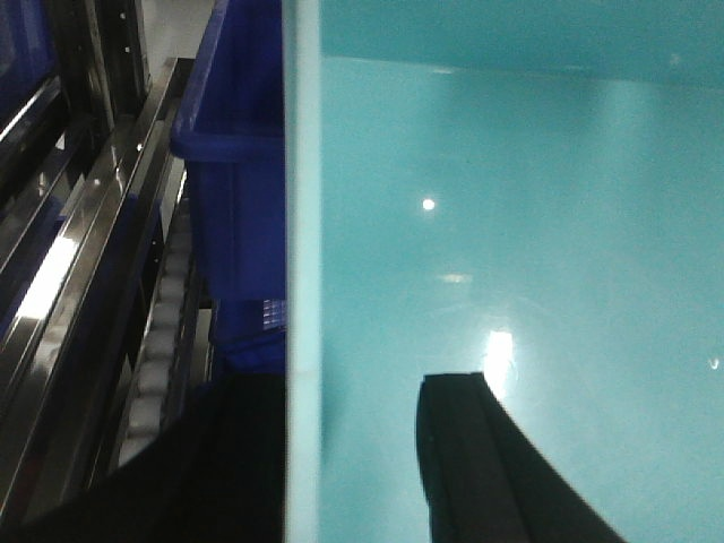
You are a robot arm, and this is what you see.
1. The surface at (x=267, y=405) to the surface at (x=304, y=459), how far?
Measured point to point, the surface at (x=267, y=405) and the surface at (x=304, y=459) are 1.4 centimeters apart.
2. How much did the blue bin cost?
Can't tell from a photo.
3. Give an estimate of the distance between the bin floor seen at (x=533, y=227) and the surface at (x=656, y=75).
Taking depth into account, the bin floor seen at (x=533, y=227) and the surface at (x=656, y=75) are 8.2 centimeters apart.
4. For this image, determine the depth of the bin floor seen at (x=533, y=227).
The camera is separated from the bin floor seen at (x=533, y=227) by 21.3 centimeters.
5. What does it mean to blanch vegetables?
Boil briefly, then chill in ice water.
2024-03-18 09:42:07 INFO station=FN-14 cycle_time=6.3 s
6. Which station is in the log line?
The station is FN-14.
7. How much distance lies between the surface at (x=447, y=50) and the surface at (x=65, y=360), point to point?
The segment joining the surface at (x=447, y=50) and the surface at (x=65, y=360) has a length of 39.3 centimeters.
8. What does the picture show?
A close view of a smooth teal surface with a raised edge and two dark gripper fingers in front, with dark blue bins and a metal frame with rollers at the left.
